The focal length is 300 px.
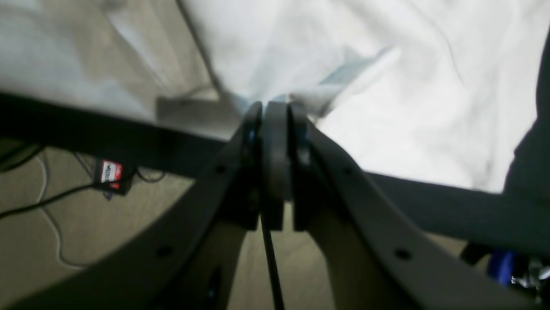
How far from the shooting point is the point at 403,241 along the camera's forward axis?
0.198ft

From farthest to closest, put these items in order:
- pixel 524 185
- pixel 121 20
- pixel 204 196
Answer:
pixel 524 185 → pixel 121 20 → pixel 204 196

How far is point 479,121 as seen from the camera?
18.2 centimetres

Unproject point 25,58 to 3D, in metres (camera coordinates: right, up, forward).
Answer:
(-0.112, 0.044, 0.134)

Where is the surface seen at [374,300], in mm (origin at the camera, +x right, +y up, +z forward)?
(20, -30, 61)

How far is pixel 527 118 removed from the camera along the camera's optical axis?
18.9cm

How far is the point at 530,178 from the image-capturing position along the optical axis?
0.212 meters

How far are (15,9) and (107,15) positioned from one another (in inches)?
1.45

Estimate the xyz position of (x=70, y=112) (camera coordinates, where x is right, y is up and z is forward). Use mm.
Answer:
(-100, 21, 145)

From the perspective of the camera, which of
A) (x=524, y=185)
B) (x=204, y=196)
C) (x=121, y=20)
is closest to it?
(x=204, y=196)

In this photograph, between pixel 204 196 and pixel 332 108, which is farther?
pixel 332 108

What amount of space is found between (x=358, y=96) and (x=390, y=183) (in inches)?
2.62

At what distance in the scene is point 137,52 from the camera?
0.453 ft

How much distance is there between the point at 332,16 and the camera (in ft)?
0.488

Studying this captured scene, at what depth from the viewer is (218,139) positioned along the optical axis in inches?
6.37

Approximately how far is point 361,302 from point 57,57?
0.157 meters

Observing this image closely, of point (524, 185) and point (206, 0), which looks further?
point (524, 185)

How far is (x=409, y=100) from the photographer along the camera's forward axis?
0.171 m

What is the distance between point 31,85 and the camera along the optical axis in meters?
0.139

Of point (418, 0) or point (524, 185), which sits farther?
point (524, 185)

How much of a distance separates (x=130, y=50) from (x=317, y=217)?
114mm

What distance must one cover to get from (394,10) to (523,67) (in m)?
0.096

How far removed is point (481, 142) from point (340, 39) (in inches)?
4.70
